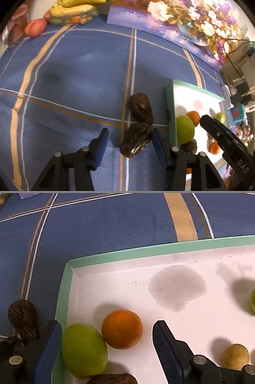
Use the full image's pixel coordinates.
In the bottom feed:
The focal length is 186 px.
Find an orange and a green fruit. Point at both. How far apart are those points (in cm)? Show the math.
Orange: pixel (122, 328), depth ≈ 14.9 cm
Green fruit: pixel (85, 351), depth ≈ 14.1 cm
Offset across the image ≈ 3.5 cm
Depth offset = 14.9 - 14.1 = 0.8 cm
Total distance = √(offset across the image² + depth offset²) = √(3.5² + 0.8²) = 3.6 cm
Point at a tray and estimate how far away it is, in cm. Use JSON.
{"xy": [183, 246], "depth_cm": 17.8}
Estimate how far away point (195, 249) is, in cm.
18.0
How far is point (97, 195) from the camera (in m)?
0.291
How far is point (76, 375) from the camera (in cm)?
14.0
